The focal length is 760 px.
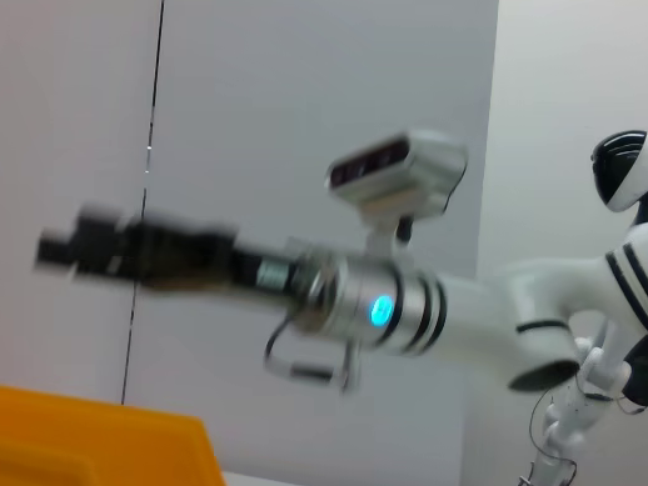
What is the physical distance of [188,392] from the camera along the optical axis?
90.3 cm

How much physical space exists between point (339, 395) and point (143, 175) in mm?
353

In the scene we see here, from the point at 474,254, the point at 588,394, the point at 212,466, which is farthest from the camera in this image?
the point at 588,394

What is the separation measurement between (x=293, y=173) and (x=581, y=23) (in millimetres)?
1816

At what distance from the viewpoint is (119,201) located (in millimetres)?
867

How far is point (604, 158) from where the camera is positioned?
7.098 feet

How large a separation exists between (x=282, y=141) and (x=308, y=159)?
0.038m

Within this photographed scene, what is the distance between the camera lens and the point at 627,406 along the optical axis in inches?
95.37

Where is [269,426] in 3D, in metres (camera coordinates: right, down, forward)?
(-0.063, 0.214, 0.885)

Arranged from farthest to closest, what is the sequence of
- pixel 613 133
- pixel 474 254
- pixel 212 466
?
1. pixel 613 133
2. pixel 474 254
3. pixel 212 466

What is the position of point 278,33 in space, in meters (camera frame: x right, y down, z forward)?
(-0.055, -0.251, 0.909)

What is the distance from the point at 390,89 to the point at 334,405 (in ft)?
1.216

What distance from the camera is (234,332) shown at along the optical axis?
898 mm

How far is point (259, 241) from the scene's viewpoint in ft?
2.950

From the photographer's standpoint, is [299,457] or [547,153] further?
[547,153]

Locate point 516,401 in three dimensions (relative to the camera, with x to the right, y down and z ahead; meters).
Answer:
(0.594, 0.494, 2.417)

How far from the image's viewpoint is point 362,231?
88.1 cm

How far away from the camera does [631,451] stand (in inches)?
94.99

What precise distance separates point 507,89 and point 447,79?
164.3cm

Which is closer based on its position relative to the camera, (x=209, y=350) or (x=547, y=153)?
(x=209, y=350)

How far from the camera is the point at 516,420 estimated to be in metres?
2.415

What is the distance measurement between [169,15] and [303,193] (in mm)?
277

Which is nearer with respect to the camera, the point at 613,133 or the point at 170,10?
the point at 170,10
